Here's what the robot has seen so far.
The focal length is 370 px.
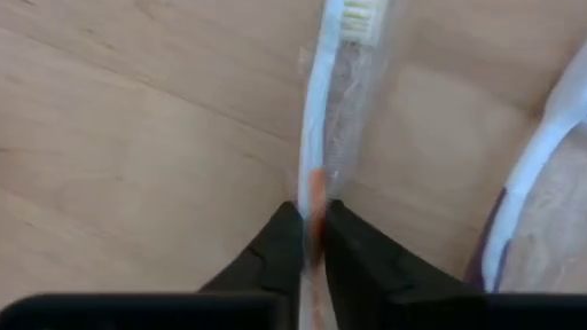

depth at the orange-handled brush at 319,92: 9.1 cm
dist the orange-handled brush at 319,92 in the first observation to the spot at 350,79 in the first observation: 0.9 cm
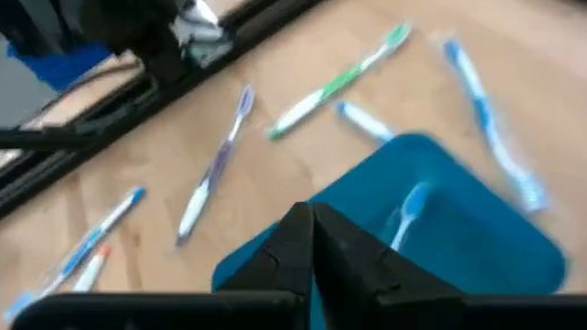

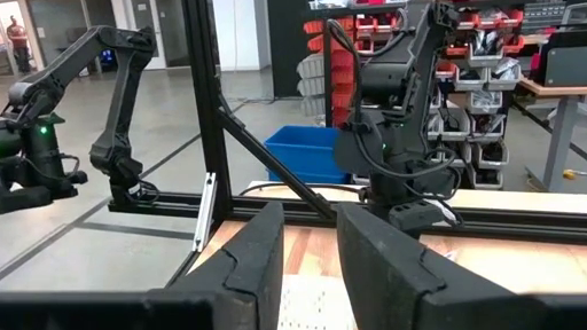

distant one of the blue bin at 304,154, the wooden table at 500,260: the blue bin
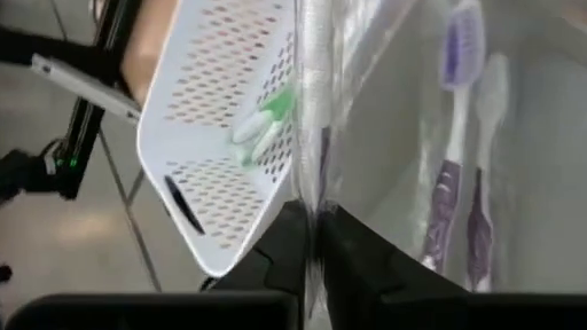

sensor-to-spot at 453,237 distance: 19.7 cm
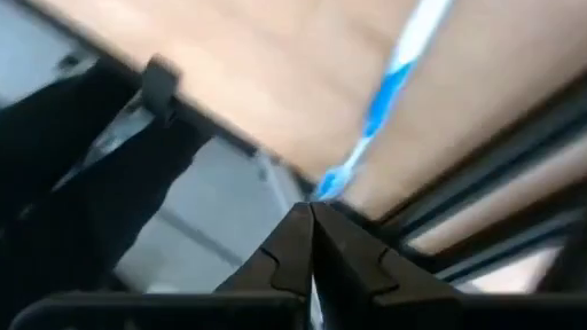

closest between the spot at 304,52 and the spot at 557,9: the spot at 557,9
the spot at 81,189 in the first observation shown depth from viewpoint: 10.2 cm
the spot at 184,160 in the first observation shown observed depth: 10.1 cm
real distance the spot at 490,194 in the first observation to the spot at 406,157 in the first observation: 2.4 cm
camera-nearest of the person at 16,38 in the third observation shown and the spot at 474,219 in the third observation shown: the spot at 474,219 in the third observation shown
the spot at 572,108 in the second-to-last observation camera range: 17.6 cm
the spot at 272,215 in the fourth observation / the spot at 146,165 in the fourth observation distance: 13.8 cm
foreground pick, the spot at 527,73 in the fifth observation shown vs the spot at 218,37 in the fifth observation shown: the spot at 527,73 in the fifth observation shown
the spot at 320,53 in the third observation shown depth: 277.0 cm
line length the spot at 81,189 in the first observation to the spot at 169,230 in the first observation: 2.8 cm
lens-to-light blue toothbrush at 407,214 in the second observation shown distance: 30.9 cm
